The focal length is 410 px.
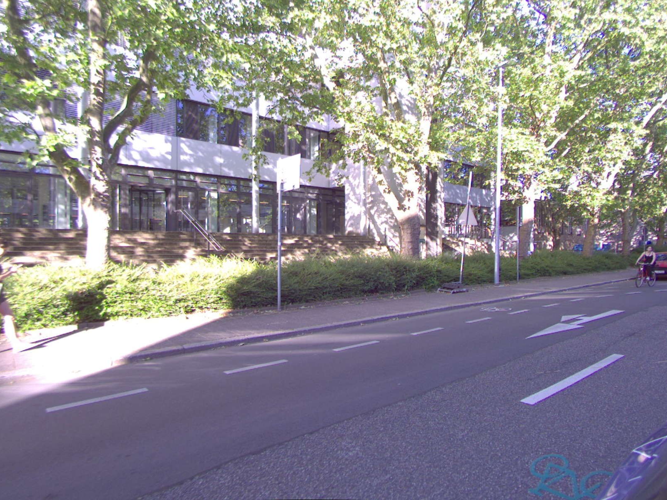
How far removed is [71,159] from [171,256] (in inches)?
306

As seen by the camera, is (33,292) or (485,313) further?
(485,313)

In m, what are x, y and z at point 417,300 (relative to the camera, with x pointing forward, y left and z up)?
(11.82, -2.37, -1.38)

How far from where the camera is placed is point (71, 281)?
7.52 metres

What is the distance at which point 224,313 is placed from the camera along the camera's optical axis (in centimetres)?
900

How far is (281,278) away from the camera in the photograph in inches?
410

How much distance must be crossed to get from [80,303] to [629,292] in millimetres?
16448

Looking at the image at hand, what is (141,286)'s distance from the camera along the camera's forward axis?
26.3 feet

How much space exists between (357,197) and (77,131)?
794 inches

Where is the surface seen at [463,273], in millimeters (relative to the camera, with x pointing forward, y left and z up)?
(14798, -4547, -794)

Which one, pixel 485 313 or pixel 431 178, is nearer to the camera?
pixel 485 313

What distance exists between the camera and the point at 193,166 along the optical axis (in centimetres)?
2170

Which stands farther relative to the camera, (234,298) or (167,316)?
(234,298)

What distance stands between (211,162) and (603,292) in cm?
1874

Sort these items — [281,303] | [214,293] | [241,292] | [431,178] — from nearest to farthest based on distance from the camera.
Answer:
[214,293], [241,292], [281,303], [431,178]

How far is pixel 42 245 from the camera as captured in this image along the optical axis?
1290cm

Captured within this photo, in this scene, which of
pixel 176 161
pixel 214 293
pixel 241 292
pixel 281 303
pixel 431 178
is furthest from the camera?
pixel 431 178

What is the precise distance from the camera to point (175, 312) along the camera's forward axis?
8.35 metres

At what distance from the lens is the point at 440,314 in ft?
33.0

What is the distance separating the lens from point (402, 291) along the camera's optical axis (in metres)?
13.1

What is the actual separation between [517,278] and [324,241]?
362 inches

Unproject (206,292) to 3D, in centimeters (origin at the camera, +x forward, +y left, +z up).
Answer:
(886, 275, -89)

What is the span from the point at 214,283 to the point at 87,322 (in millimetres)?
2591
